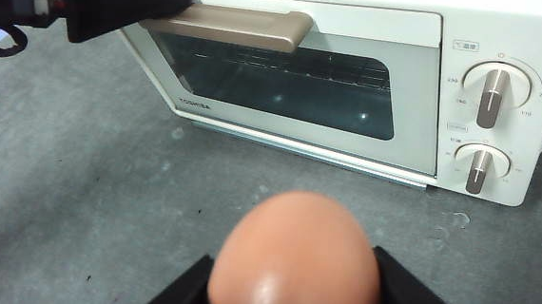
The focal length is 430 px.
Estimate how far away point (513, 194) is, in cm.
32.1
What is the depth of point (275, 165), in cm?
44.9
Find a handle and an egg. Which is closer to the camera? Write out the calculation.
Handle: pixel (249, 28), depth ≈ 28.2 cm
Egg: pixel (294, 292), depth ≈ 9.0 cm
Compare the depths: 9.0 < 28.2
Answer: egg
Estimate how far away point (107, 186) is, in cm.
48.7
